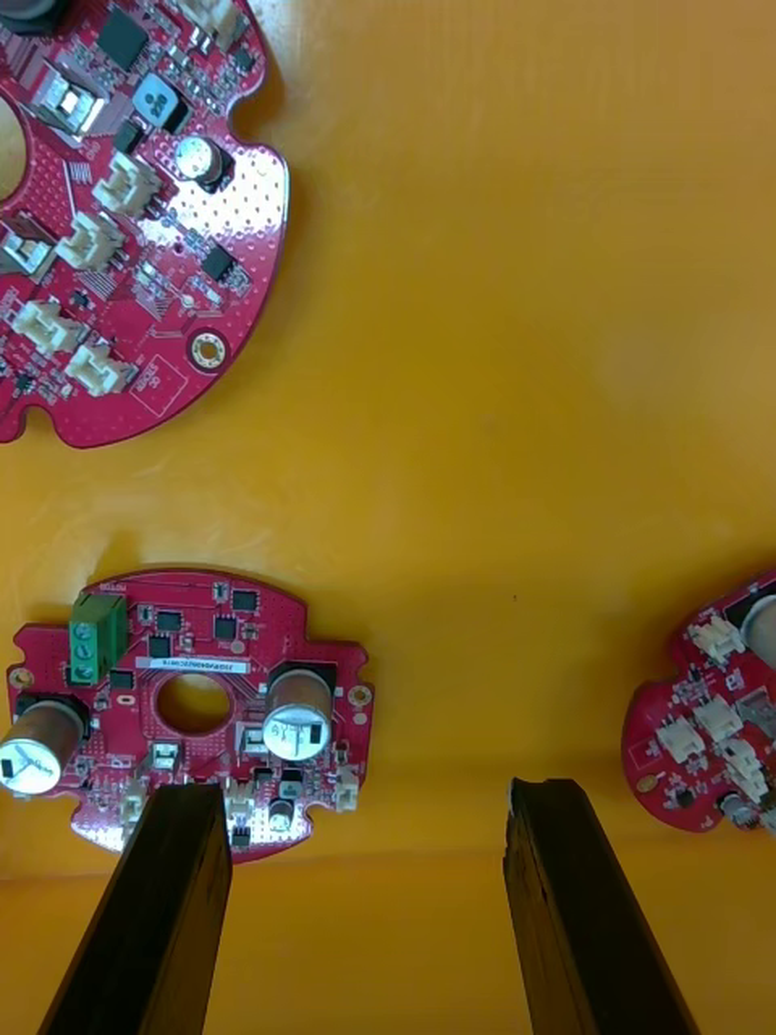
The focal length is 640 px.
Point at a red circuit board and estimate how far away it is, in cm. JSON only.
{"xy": [125, 731], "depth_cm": 16.4}
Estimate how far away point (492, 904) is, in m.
0.19
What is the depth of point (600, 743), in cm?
18.2
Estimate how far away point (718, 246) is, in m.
0.12
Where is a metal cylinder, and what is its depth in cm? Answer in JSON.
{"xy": [299, 709], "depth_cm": 14.5}
